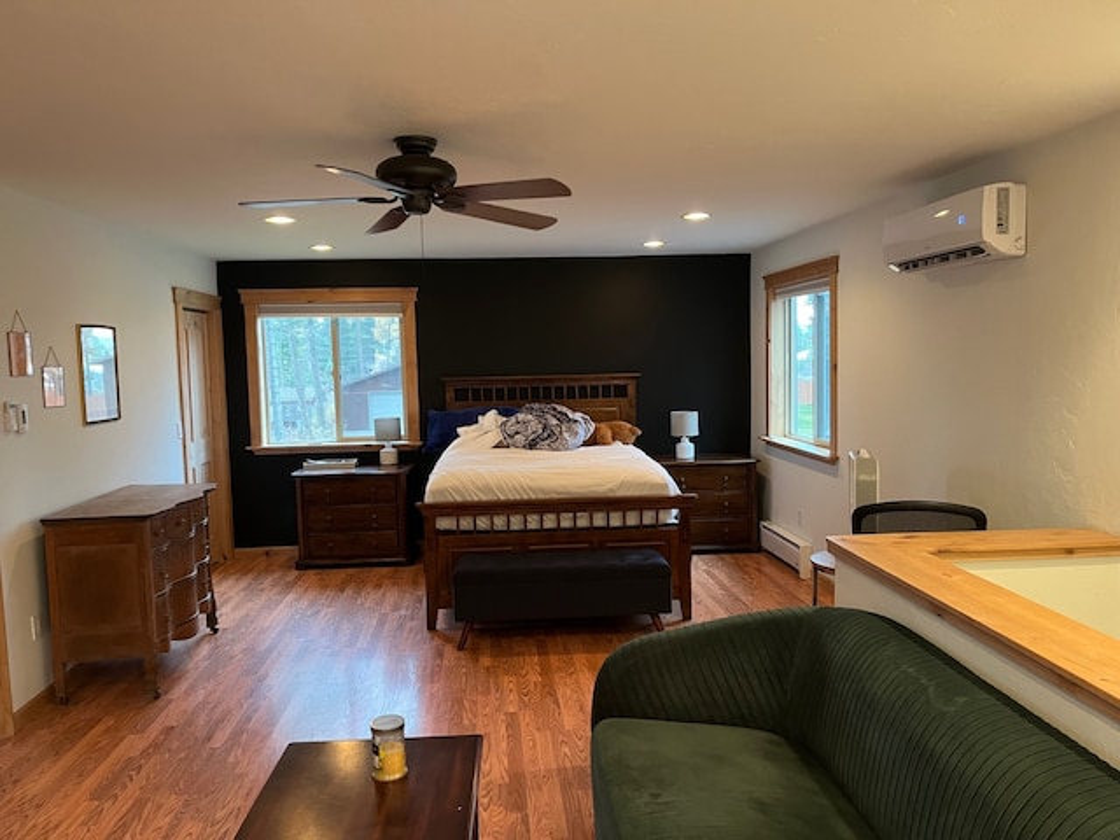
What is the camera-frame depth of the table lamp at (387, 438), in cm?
613.3
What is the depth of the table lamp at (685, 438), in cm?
595.7
